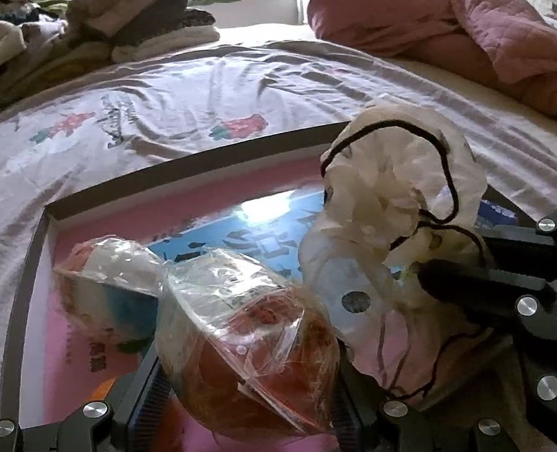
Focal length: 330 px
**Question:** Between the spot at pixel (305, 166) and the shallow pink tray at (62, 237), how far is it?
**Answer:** Estimated: 207 mm.

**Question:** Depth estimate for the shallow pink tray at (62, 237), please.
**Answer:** Looks like 216 mm.

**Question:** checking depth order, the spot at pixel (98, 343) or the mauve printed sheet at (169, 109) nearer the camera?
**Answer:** the spot at pixel (98, 343)

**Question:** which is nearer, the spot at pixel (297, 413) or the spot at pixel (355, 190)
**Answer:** The spot at pixel (297, 413) is nearer.

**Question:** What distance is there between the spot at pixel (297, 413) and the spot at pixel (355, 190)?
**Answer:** About 73 mm.

